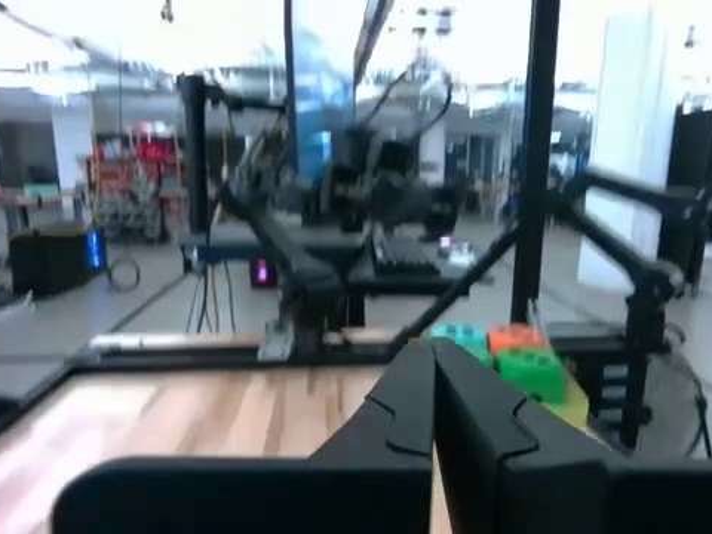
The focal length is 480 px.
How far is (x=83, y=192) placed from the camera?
5077 mm

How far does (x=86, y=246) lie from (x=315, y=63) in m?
3.763

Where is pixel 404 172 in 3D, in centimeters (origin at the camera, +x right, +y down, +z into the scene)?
(6.4, -12.2, 62.2)

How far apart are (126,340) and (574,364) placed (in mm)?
796

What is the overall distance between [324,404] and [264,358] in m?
0.165

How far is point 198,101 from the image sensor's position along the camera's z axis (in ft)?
3.827

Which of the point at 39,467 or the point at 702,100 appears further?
the point at 702,100

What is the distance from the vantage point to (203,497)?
0.118 ft

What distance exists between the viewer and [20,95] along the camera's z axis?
4.847 metres

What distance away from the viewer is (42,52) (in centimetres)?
479.4

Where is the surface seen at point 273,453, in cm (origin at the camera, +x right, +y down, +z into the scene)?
(-9.4, 21.5, 55.9)

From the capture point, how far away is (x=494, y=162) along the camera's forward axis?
4.768 metres

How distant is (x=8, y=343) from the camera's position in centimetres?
345.2

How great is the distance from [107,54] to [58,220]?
172.4 centimetres

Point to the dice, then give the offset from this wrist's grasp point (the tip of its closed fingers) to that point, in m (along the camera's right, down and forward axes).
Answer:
[505,356], offset (0.179, 0.098, 0.510)

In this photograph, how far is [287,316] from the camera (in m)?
0.796

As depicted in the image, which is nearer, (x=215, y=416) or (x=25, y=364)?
(x=215, y=416)

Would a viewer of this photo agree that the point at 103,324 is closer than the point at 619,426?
No
